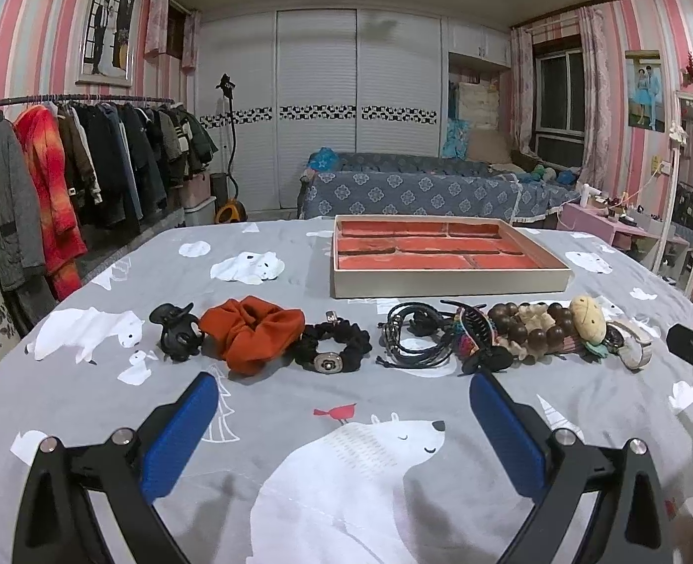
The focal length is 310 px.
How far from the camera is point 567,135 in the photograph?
7.583ft

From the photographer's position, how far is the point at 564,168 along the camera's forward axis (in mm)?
2413

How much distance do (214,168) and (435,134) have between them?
8.733 ft

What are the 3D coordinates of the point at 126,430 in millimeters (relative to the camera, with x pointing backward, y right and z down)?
(-60, -60, 40)

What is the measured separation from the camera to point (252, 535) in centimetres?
11.7

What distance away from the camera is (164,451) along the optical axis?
6.3 cm

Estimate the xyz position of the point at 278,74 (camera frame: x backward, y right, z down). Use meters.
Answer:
(-2.847, -0.769, -2.356)

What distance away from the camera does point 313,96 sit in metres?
3.012

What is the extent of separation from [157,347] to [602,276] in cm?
64.3

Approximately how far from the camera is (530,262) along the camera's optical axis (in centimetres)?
44.0

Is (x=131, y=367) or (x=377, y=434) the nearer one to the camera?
(x=377, y=434)

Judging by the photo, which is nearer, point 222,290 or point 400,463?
point 400,463

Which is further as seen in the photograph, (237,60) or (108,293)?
(237,60)

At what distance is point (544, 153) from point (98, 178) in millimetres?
4056

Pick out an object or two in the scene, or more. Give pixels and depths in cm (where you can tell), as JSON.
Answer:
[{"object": "orange scrunchie", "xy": [251, 328]}, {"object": "black scrunchie", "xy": [331, 347]}, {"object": "blue bed", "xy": [416, 189], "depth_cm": 158.8}, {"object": "clothes rack", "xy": [68, 180]}]

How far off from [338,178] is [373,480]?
5.032ft

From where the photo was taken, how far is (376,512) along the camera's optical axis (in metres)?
0.134

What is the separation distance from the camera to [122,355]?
0.238m
